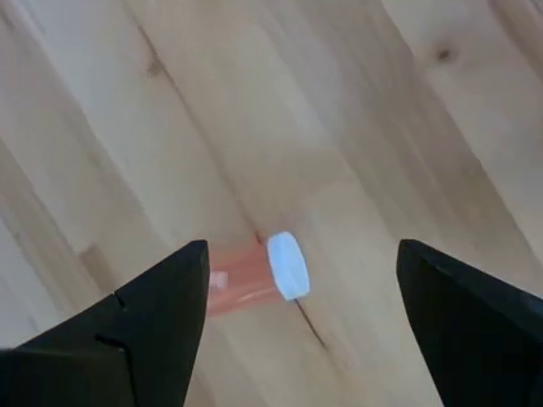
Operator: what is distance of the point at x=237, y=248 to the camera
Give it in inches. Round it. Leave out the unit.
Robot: 7
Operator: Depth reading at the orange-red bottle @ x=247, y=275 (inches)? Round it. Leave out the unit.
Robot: 7
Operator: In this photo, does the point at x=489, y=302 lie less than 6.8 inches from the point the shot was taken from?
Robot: yep
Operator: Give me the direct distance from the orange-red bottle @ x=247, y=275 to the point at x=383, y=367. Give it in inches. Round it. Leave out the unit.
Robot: 3
